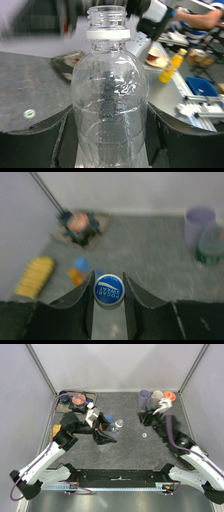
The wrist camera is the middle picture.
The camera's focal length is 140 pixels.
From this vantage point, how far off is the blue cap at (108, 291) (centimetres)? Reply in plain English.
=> The camera sees the blue cap at (108, 291) at a depth of 10.4 centimetres.
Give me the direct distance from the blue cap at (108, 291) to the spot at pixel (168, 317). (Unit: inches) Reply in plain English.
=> Taking depth into account, the blue cap at (108, 291) and the spot at pixel (168, 317) are 2.9 inches apart.
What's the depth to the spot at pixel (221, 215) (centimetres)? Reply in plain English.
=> The camera sees the spot at pixel (221, 215) at a depth of 58.3 centimetres.
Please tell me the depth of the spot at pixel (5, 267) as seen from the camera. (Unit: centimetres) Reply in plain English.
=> From the viewpoint of this photo, the spot at pixel (5, 267) is 70.4 centimetres away.
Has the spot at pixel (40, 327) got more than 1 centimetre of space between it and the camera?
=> Yes.
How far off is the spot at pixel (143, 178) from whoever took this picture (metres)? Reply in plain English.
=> The camera sees the spot at pixel (143, 178) at a depth of 0.578 metres.
